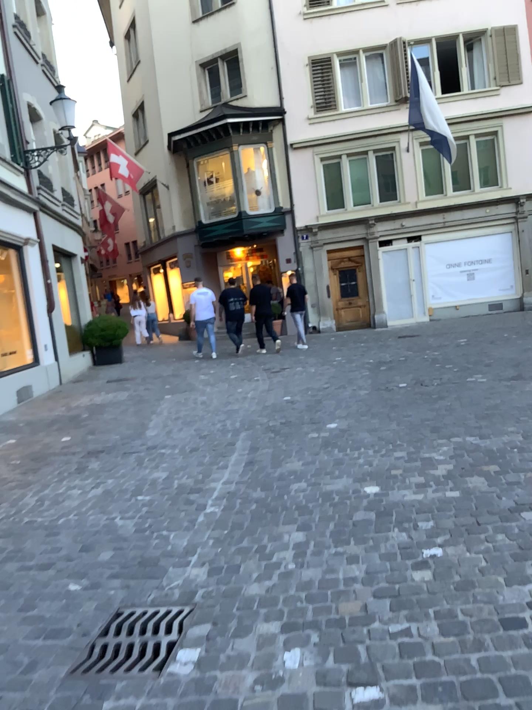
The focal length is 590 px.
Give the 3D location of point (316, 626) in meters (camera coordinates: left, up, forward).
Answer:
(-0.19, -1.05, 2.23)

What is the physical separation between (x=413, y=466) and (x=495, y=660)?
2023 mm

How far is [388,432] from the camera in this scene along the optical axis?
4.81 meters

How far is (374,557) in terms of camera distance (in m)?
2.70

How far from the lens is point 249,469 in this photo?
14.4ft

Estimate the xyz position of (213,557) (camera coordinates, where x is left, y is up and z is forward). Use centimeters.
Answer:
(26, -105, 296)

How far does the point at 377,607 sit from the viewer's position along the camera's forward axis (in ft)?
7.54

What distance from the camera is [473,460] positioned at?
3830mm

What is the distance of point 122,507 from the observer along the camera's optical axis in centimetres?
382

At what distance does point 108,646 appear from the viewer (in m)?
2.35

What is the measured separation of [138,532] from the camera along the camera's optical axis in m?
3.40

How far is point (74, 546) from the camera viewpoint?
330 centimetres

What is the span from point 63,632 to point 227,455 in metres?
2.47

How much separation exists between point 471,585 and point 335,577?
564mm

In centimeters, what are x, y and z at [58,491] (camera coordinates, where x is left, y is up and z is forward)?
(150, -104, 429)

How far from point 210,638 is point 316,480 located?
174 cm
